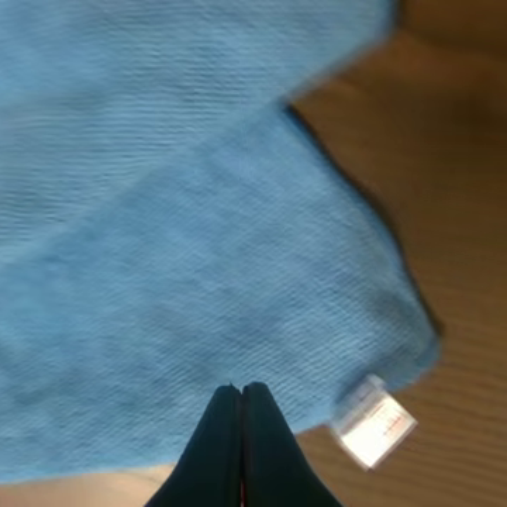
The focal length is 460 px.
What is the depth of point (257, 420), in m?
0.076
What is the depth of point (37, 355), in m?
0.183
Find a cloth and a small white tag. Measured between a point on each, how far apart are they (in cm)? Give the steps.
Cloth: at (90, 247), depth ≈ 17.1 cm
Small white tag: at (372, 423), depth ≈ 17.1 cm
Difference across the image ≈ 12.4 cm
Depth difference = 17.1 - 17.1 = 0.0 cm
Straight-line distance = √(difference across the image² + depth difference²) = √(12.4² + 0.0²) = 12.4 cm
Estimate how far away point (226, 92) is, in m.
0.153
